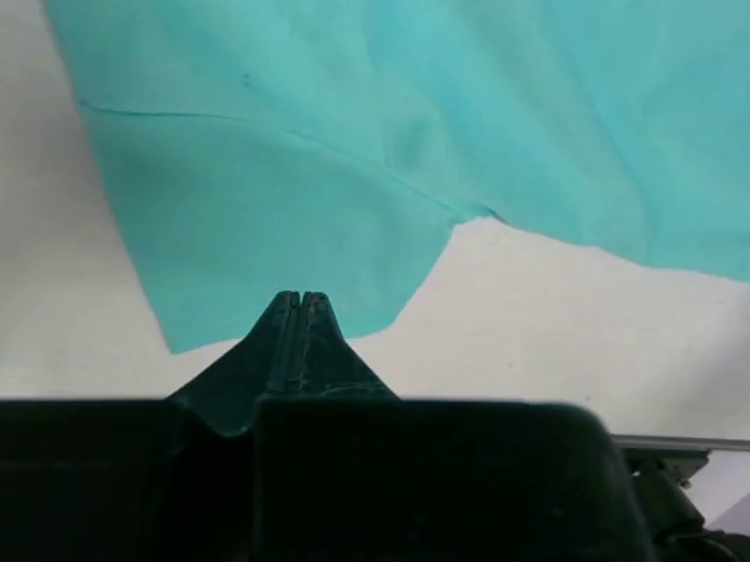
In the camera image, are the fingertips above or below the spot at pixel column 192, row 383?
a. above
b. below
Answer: a
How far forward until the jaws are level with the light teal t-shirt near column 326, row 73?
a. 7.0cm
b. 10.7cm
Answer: b
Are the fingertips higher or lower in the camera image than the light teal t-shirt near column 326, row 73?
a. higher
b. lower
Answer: b
